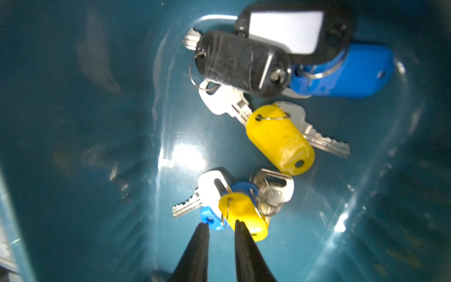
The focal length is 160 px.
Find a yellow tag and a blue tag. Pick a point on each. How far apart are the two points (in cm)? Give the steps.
Yellow tag: pixel (274, 135), depth ≈ 8.7 cm
Blue tag: pixel (365, 71), depth ≈ 7.4 cm
Offset across the image ≈ 4.7 cm
Depth offset = 8.7 − 7.4 = 1.3 cm
Distance = √(offset across the image² + depth offset²) = √(4.7² + 1.3²) = 4.9 cm
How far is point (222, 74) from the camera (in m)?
0.08
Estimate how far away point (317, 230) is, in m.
0.11
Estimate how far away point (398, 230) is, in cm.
8.1
